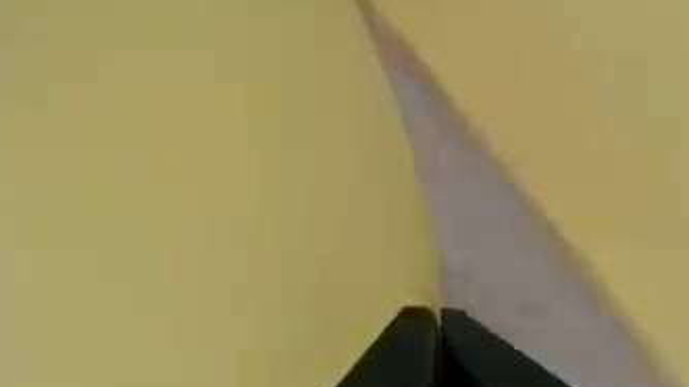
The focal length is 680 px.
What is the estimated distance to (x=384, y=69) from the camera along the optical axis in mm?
197

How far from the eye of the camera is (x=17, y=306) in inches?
7.93

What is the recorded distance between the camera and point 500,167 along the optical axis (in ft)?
0.603

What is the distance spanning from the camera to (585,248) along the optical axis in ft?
0.576

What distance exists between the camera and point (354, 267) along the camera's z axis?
191 millimetres

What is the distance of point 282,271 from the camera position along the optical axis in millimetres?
194

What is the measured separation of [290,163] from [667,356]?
11.4 cm

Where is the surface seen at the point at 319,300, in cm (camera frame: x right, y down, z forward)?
(-0.7, 3.0, 19.1)

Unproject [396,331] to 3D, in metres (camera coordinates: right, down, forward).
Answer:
(0.007, 0.018, 0.089)

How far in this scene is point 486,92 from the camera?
188 mm

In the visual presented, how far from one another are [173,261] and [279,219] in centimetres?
3.3

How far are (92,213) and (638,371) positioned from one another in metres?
0.158

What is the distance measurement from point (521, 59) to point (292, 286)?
9.1cm

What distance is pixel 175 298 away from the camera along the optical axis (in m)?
0.196

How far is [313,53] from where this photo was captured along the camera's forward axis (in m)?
0.200

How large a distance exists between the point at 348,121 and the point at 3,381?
0.125 meters

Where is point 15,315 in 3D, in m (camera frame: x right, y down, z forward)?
(-0.096, 0.036, 0.201)

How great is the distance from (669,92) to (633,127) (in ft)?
0.046
